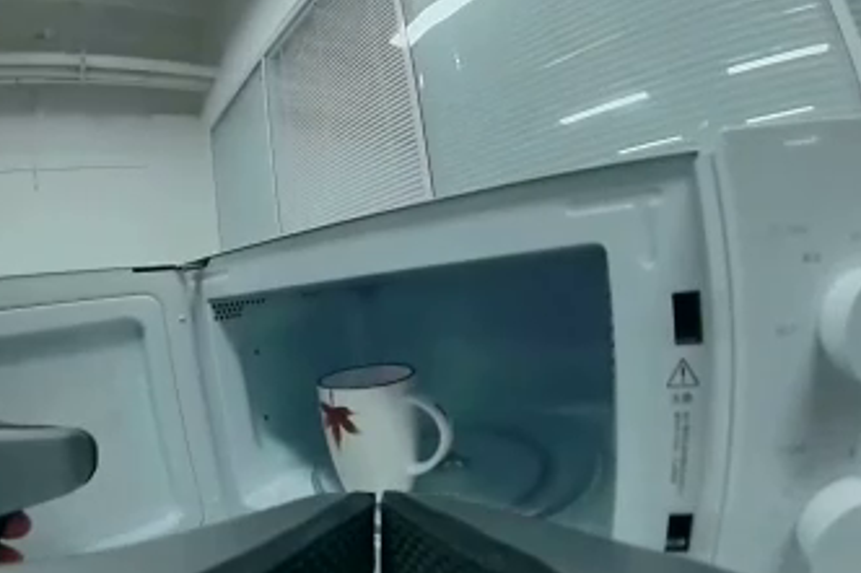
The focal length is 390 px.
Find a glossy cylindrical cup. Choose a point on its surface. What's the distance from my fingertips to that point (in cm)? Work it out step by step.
Where the fingertips would meet: at (351, 485), depth ≈ 10.7 cm
Glossy cylindrical cup: at (369, 423), depth ≈ 26.4 cm
Forward = object depth − fingertip depth = 26.4 − 10.7 = 15.7 cm
Right of the fingertips ≈ 0.3 cm
Down from the fingertips ≈ 3.2 cm
Distance = √(forward² + right² + down²) = √(15.7² + 0.3² + 3.2²) = 16.0 cm
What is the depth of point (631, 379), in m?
0.153
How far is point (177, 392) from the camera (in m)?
0.280
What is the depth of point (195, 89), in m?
2.710
